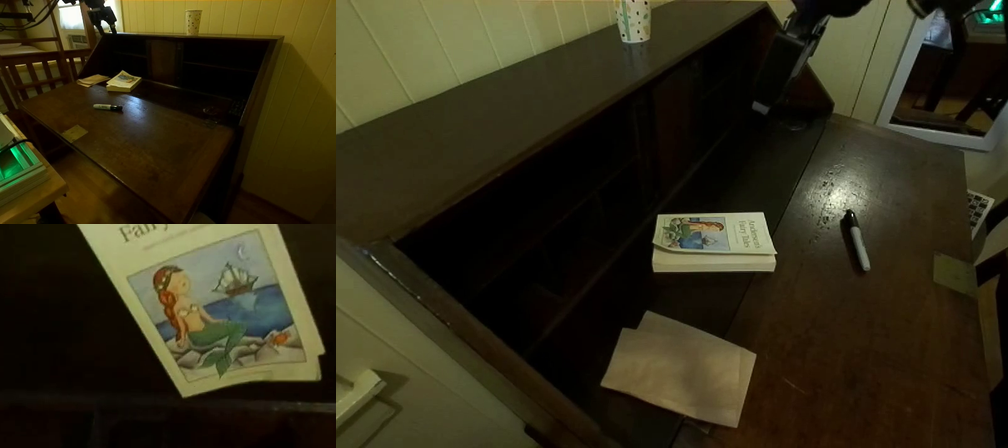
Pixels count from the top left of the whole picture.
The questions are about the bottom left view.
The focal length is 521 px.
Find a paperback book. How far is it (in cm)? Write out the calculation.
Position in the image: (197, 261)
Edges: (132, 316), (281, 236)
Span in pixels = √((281 - 132)² + (316 - 236)²) = 169 px
Physical span ≈ 12.6 cm
Depth = focal length · physical span / span in pixels = 521 · 12.6 / 169 = 38.8 cm
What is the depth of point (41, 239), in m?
0.399
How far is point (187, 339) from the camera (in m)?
0.418
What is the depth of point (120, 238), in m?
0.379
